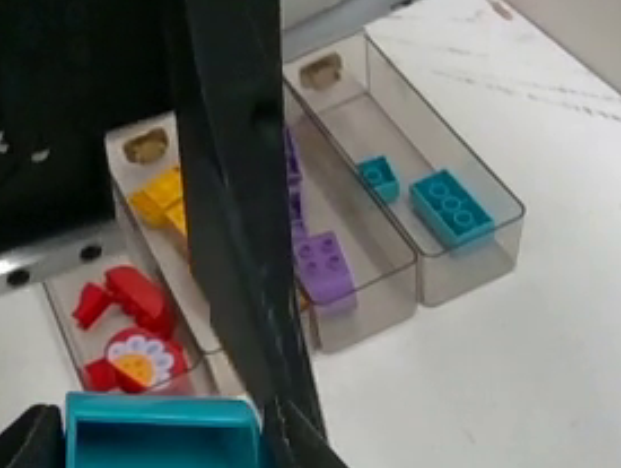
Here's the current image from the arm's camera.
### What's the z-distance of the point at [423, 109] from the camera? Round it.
76 cm

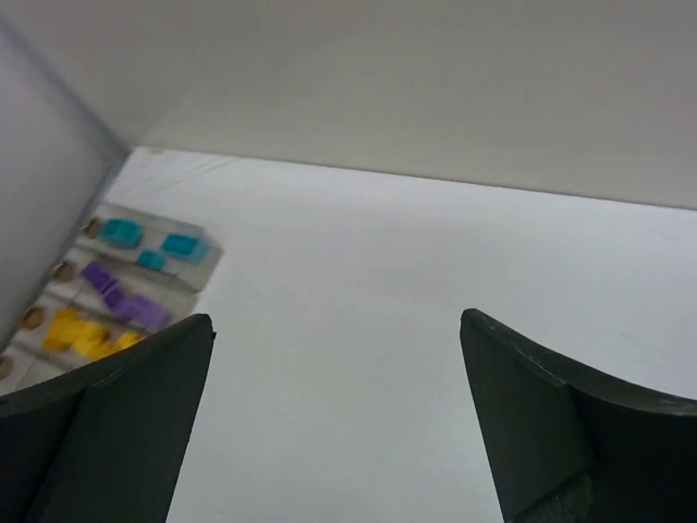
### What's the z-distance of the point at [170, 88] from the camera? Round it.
63 cm

